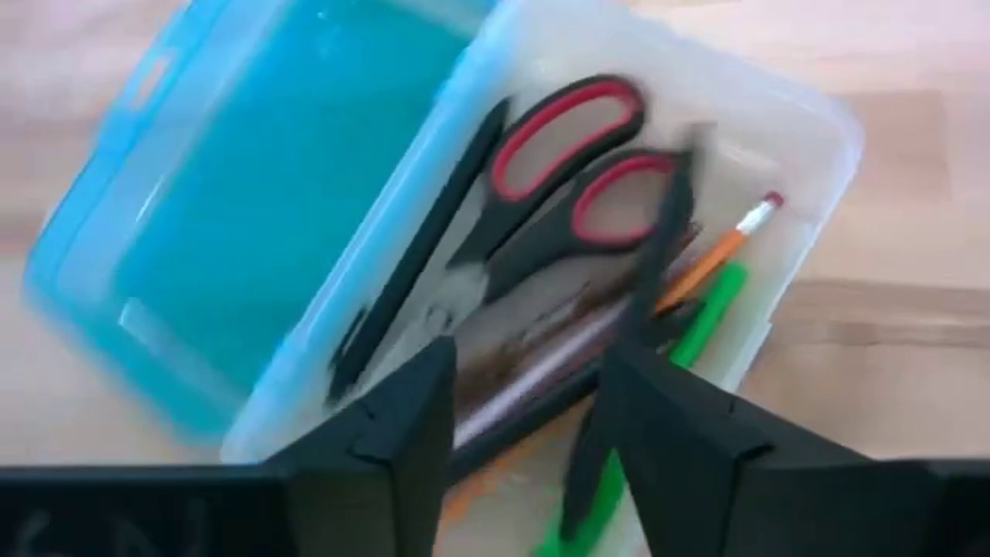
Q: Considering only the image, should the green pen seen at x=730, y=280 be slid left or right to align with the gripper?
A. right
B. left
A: B
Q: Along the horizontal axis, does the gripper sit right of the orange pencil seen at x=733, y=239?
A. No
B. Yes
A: A
